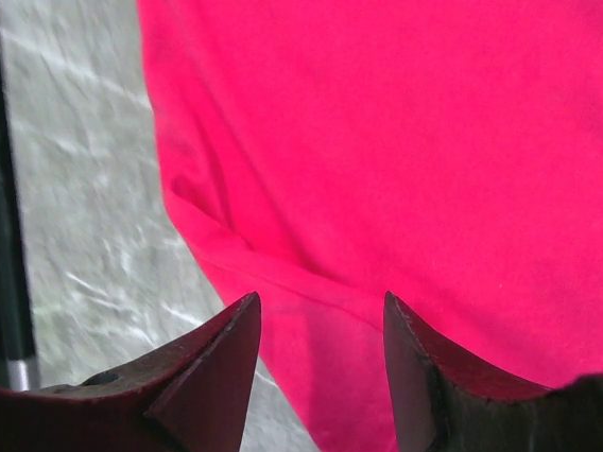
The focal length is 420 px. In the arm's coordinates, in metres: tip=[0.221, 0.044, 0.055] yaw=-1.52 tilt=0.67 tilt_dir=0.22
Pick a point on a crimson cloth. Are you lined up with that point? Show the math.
Crimson cloth: pixel (457, 156)
Spot straight below the gripper: (336, 271)
Offset right in the picture ≈ 0.051 m
Offset up in the picture ≈ 0.051 m
Picture right, in the arm's axes = (cos(yaw), sin(yaw)) = (cos(-1.52), sin(-1.52)) = (0.051, -0.999)
Picture up, in the arm's axes = (-sin(yaw), cos(yaw)) = (0.999, 0.051)
Move = offset right · picture right + offset up · picture up = 0.051 · (0.051, -0.999) + 0.051 · (0.999, 0.051) = (0.054, -0.048) m
New position = tip + move = (0.221, 0.044) + (0.054, -0.048) = (0.275, -0.004) m
Length of the move = √(0.054² + (-0.048)²) = 0.072 m
Lined up (within 0.02 m)? 0.072 ≥ 0.02, so no
